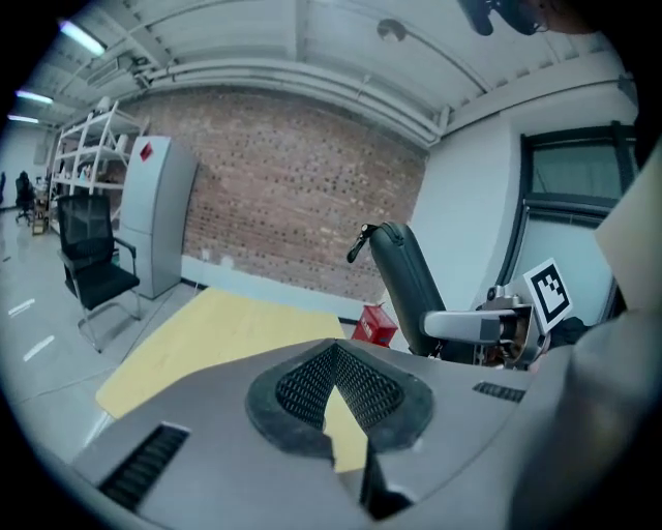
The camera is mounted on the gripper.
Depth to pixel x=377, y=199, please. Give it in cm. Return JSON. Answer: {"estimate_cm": 168.9}
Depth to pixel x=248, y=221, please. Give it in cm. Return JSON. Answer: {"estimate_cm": 152.4}
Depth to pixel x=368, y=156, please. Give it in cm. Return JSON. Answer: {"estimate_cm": 154.7}
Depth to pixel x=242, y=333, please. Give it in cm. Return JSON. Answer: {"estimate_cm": 40.9}
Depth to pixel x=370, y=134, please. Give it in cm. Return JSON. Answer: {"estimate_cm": 147.5}
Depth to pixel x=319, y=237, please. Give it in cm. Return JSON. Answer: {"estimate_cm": 169.6}
